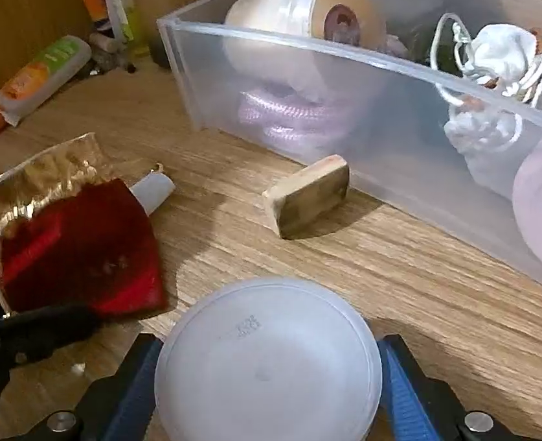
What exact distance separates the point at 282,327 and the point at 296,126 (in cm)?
10.9

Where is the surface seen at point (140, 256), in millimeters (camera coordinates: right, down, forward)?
(-59, 16, 174)

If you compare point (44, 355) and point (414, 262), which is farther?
point (414, 262)

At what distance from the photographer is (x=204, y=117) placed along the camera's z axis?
0.24 m

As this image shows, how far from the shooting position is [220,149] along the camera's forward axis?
9.15 inches

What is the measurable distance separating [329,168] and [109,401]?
12.8 centimetres

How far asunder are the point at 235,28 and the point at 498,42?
126 mm

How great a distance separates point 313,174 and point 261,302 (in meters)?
0.07

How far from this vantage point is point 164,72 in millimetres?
324

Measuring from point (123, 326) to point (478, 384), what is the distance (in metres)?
0.14

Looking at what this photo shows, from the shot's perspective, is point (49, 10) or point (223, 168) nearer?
point (223, 168)

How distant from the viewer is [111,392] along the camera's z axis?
83mm

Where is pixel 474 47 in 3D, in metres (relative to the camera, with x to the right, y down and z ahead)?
(0.101, -0.087, 0.167)

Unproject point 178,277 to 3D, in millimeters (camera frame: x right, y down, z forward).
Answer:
(-41, 25, 172)

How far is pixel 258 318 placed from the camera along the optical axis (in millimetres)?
113

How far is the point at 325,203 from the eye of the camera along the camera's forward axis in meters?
0.18

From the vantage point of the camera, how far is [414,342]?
0.14m

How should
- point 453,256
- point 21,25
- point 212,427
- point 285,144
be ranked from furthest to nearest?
point 21,25 → point 285,144 → point 453,256 → point 212,427

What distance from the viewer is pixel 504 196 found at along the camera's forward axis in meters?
0.13

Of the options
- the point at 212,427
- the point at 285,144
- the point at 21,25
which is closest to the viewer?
the point at 212,427

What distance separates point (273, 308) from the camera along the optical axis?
11.5cm

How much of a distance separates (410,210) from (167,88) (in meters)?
0.22
